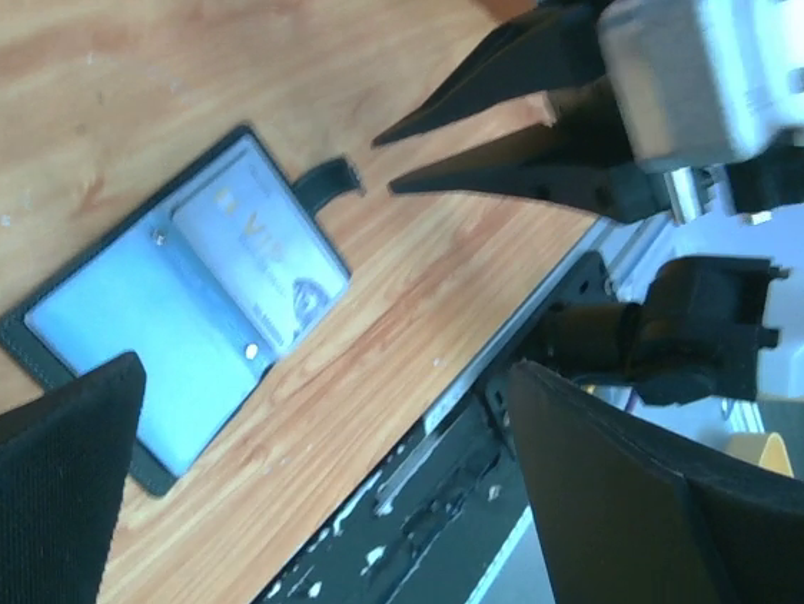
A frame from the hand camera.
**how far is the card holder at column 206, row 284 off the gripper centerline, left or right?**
That's 5.8 cm left.

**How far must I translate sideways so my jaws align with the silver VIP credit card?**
Estimate: 4.0 cm left.

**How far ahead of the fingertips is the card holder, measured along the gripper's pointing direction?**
The card holder: 10.4 cm.

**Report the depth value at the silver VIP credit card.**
29.7 cm or so.

